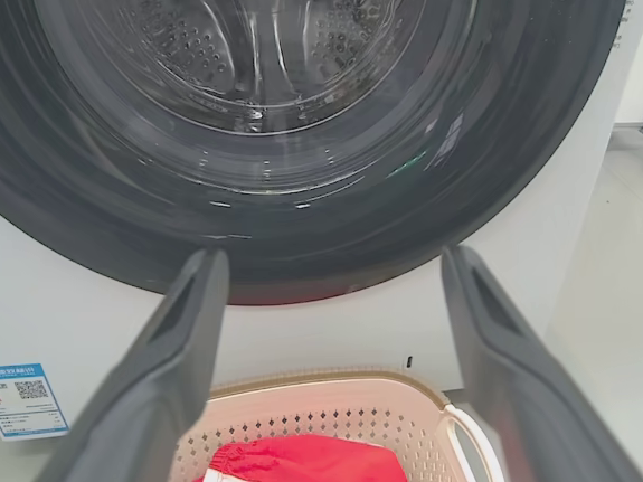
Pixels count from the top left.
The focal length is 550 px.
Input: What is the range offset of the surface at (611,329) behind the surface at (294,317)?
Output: 22.7 centimetres
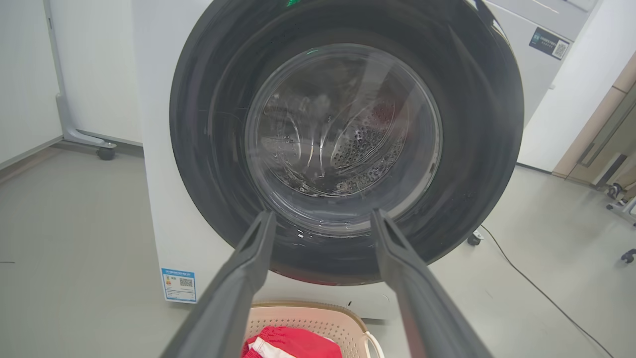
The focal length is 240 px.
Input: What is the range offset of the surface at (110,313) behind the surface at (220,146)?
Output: 13.3 centimetres
